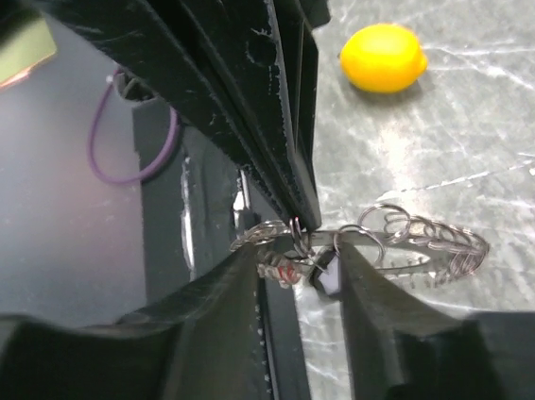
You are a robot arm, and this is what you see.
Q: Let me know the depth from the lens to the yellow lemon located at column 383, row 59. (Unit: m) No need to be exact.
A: 0.37 metres
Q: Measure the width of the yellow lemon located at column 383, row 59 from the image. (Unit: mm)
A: 78 millimetres
